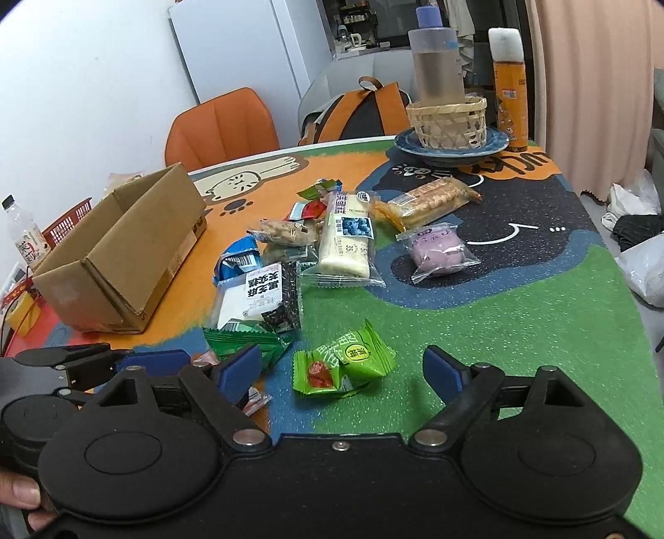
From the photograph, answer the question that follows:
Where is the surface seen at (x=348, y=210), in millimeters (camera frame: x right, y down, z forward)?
(7, -58, 284)

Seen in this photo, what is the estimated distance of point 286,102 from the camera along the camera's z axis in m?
1.096

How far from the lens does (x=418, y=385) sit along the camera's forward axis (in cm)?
17.1

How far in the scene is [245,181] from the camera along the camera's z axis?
20.10 inches

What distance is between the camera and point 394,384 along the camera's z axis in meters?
0.175

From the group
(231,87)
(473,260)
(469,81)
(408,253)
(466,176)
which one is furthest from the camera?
(469,81)

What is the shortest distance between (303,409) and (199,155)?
1231 millimetres

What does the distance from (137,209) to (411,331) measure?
0.285 m

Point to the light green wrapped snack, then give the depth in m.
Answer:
(343, 365), 0.165 m

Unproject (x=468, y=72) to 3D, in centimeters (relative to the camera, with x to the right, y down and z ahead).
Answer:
(111.0, -174.0, 210.6)

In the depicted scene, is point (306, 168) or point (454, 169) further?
point (306, 168)

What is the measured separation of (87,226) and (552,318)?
53.2 centimetres

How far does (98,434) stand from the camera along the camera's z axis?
4.4cm

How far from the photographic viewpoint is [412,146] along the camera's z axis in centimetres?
38.5

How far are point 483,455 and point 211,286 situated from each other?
0.295 metres

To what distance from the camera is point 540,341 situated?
167 mm

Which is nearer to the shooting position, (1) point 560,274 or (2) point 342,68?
(1) point 560,274

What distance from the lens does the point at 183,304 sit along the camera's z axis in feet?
0.933
